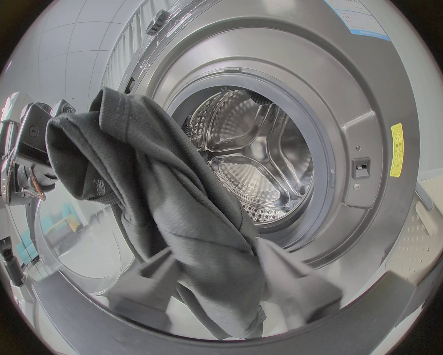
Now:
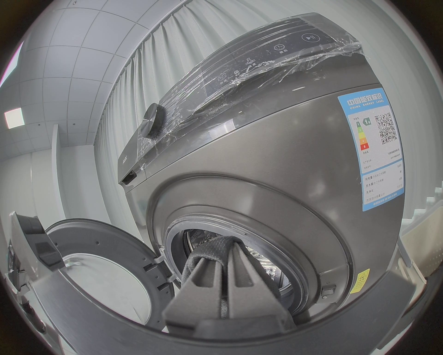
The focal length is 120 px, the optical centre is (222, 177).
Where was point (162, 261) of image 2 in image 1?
hidden
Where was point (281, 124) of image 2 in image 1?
out of view
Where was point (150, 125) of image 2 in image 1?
[155, 22]
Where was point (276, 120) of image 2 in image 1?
out of view
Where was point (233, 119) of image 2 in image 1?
out of view
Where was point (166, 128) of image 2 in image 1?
[169, 18]
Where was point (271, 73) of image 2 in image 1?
out of view
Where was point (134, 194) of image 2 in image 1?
hidden
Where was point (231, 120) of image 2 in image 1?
out of view
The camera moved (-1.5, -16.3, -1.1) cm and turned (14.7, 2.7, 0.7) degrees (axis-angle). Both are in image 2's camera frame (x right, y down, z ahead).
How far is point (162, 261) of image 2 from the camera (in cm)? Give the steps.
In image 1: hidden, so can't triangulate
Depth ≈ 28.7 cm
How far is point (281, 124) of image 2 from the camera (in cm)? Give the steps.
In image 1: out of view, so can't triangulate
Depth ≈ 9.7 cm
